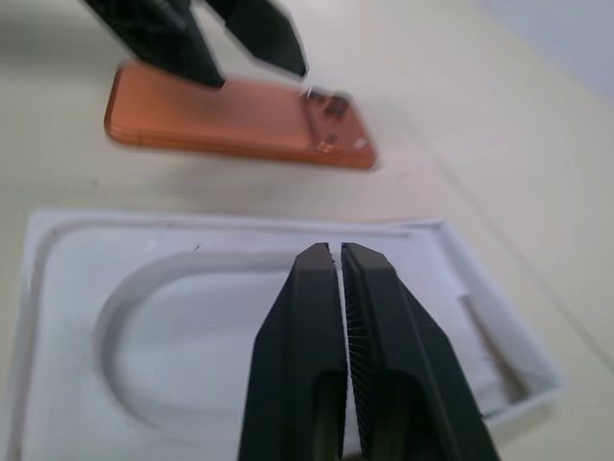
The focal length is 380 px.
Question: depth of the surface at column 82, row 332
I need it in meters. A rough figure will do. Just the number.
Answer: 0.12

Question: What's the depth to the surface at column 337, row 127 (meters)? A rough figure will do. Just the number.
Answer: 0.25

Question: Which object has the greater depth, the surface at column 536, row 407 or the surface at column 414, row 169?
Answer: surface at column 414, row 169

